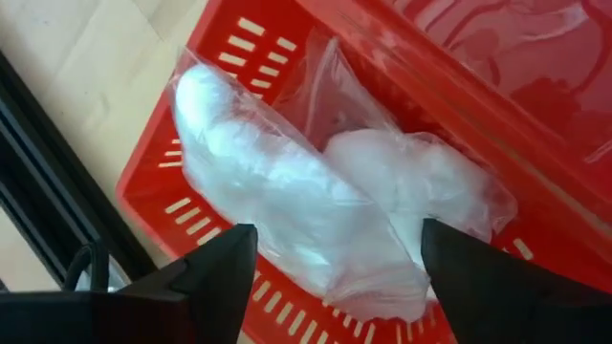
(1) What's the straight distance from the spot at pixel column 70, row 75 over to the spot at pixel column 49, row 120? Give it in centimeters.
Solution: 4.6 cm
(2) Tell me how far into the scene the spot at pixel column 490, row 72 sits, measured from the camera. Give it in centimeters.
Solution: 12.6 cm
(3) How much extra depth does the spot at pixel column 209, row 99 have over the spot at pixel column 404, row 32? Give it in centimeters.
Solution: 2.0 cm
